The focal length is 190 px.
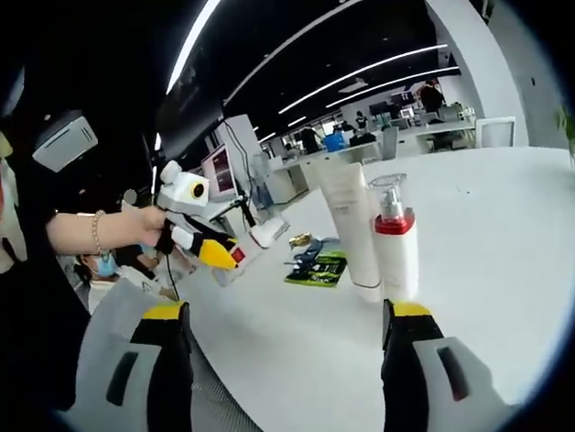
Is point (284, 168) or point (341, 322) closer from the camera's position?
point (341, 322)

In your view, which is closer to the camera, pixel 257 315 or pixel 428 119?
pixel 257 315

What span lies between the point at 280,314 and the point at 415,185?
0.561 meters

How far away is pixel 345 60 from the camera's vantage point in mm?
3166

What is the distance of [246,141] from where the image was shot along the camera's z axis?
15.273 feet

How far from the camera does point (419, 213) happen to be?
0.380 m

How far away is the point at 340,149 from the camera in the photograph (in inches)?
109.38

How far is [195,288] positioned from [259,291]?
0.240 meters

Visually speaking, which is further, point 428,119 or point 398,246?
point 428,119

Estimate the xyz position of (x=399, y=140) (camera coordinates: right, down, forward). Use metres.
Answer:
(1.300, -0.873, 1.852)

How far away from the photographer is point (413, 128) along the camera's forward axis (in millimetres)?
2339

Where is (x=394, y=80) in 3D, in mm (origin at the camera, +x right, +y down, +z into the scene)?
(3160, -4019, 4024)

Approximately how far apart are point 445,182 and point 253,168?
4237mm

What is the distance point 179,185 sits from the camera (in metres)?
0.259

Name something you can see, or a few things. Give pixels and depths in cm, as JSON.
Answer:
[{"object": "red collar", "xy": [394, 224], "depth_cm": 16.3}, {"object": "tall white tube", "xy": [348, 227], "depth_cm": 21.1}]

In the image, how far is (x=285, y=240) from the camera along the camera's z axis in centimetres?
56.2

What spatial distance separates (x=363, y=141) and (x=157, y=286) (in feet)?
9.110

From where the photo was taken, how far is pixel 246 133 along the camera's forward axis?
471.3 centimetres
